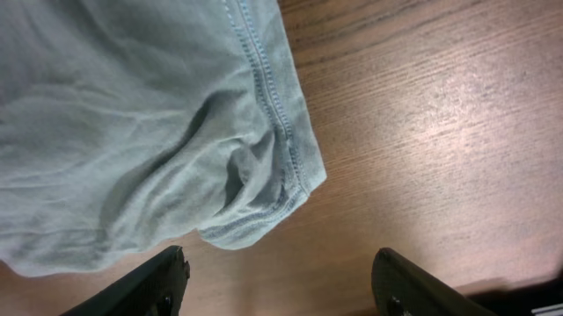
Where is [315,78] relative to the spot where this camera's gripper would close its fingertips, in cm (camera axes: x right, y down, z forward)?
(2.0, -7.8, 6.2)

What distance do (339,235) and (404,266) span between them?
16.3 centimetres

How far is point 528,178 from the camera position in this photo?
0.689ft

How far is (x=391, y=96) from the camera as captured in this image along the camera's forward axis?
6.52 inches

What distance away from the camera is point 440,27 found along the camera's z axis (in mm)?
145

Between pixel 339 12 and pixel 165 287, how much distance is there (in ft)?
0.449

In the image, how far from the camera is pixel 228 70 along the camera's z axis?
14.4 cm

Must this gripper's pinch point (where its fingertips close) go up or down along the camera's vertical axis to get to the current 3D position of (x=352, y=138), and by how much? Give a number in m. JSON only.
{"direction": "up", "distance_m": 0.047}

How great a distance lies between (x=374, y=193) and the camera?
0.210 meters

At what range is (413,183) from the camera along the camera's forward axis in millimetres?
206

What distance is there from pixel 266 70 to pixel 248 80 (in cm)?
1.1

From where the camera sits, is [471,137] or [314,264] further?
[314,264]

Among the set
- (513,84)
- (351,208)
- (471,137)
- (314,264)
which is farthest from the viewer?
(314,264)

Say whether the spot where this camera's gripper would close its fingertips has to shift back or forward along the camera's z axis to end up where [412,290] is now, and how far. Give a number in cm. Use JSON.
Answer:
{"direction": "back", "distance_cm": 2.5}

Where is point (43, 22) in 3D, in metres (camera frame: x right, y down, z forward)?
(-0.109, -0.063, 0.131)

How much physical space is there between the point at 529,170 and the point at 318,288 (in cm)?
20.1

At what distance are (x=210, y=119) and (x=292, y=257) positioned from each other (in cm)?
15.5

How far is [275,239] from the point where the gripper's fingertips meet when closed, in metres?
0.143

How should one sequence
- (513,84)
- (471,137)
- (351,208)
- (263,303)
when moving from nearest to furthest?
1. (513,84)
2. (471,137)
3. (351,208)
4. (263,303)

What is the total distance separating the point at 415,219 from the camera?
0.752 ft

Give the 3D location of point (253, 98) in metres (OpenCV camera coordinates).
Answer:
(-0.013, -0.031, 0.152)

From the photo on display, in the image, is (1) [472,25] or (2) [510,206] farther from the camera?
(2) [510,206]

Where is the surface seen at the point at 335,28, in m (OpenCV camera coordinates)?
(0.028, -0.065, 0.142)

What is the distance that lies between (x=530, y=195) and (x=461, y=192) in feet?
0.193

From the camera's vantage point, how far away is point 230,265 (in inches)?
9.91

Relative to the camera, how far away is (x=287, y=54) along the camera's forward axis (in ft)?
0.467

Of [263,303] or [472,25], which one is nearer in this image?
[472,25]
